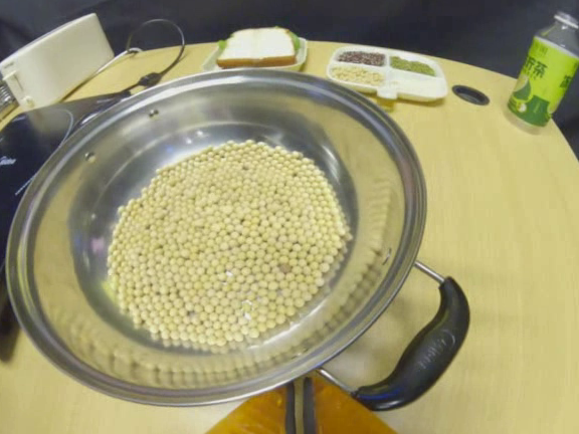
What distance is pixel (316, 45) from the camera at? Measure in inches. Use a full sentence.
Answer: From the look of it, pixel (316, 45) is 19.9 in from the camera.
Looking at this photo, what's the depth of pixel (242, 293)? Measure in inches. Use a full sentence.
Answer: The estimated depth of pixel (242, 293) from the camera is 7.6 in.
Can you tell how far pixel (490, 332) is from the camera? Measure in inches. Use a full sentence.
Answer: In camera coordinates, pixel (490, 332) has a depth of 7.2 in.
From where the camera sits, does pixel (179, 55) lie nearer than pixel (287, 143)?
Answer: Nope
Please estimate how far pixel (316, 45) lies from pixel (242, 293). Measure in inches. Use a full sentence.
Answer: The Euclidean distance from pixel (316, 45) to pixel (242, 293) measures 20.3 in.
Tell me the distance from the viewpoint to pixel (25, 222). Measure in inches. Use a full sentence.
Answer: Pixel (25, 222) sits 7.0 in from the camera.
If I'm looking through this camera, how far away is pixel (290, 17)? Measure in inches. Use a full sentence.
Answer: Pixel (290, 17) is at a depth of 22.2 in.
